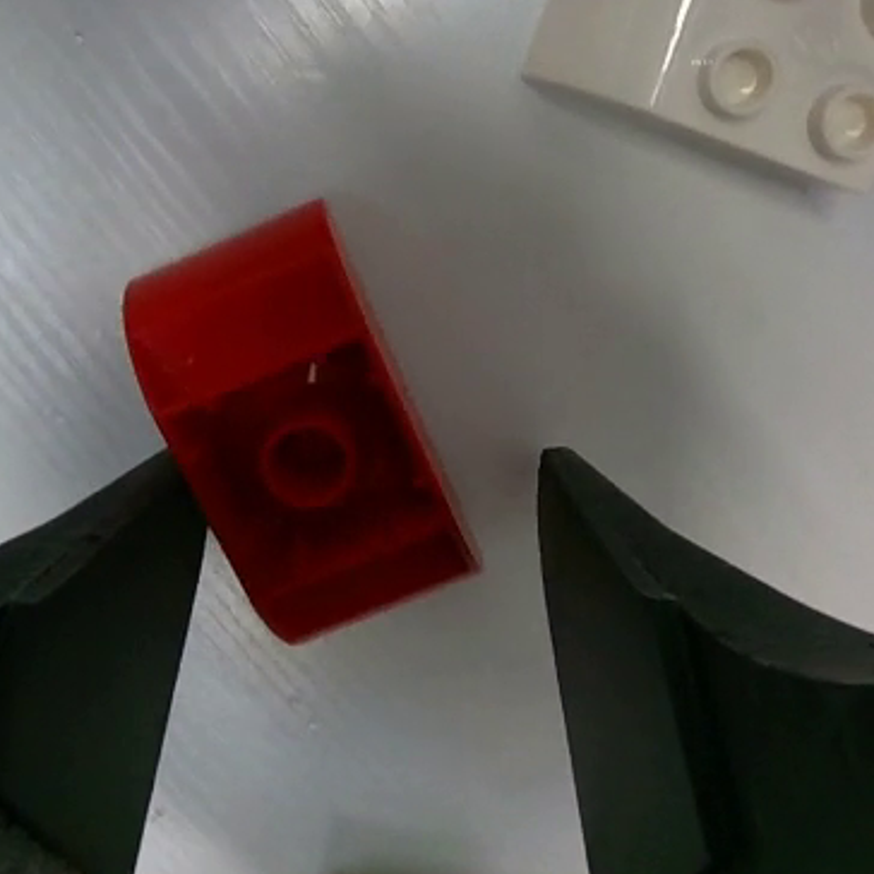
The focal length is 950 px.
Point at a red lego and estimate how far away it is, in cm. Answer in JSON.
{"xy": [284, 418], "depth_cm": 12.3}
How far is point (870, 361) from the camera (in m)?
0.15
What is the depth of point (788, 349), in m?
0.15
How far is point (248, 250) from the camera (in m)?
0.12
